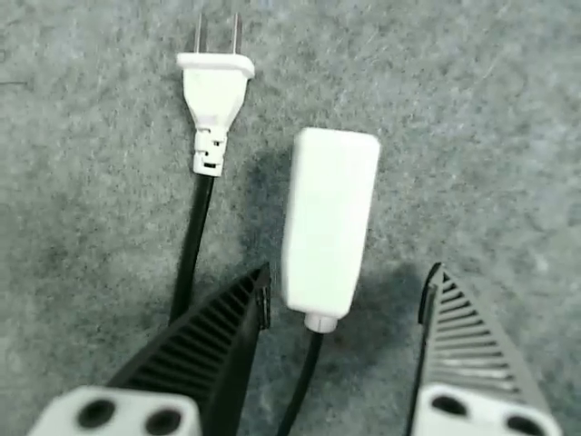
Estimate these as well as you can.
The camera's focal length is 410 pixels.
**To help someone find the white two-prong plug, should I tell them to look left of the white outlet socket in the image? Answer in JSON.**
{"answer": "yes"}

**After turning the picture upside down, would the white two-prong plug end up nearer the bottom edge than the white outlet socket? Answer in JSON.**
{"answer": "yes"}

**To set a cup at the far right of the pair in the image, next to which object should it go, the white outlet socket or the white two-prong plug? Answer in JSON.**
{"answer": "the white outlet socket"}

